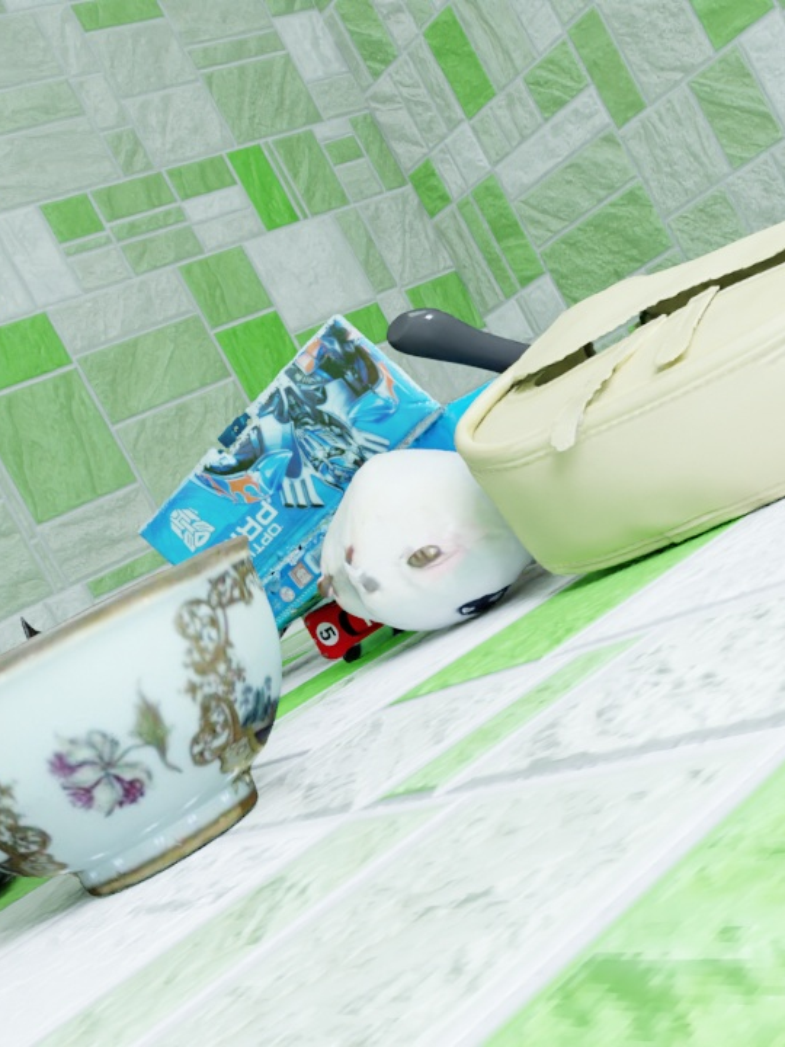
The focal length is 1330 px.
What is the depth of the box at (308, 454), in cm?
86.7
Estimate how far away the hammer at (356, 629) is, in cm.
97.5
